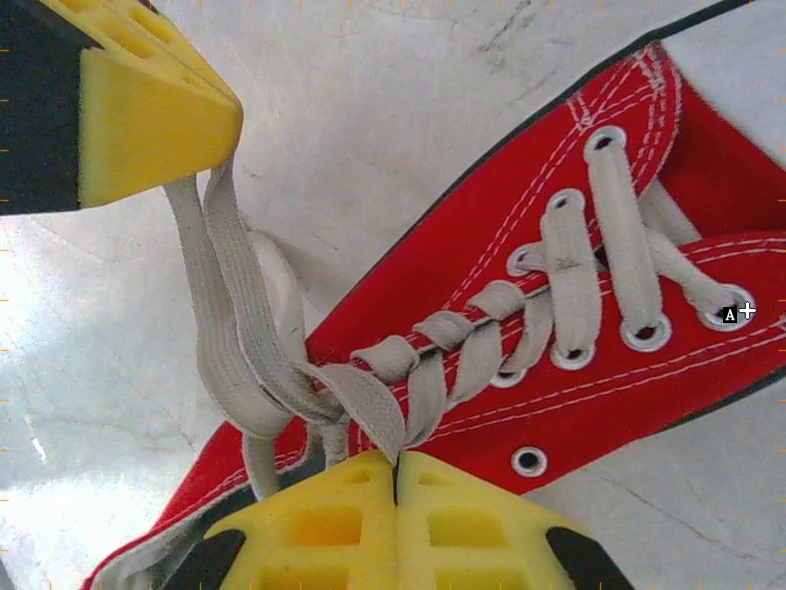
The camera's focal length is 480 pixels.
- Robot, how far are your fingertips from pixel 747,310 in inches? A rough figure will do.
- Looks like 3 inches.
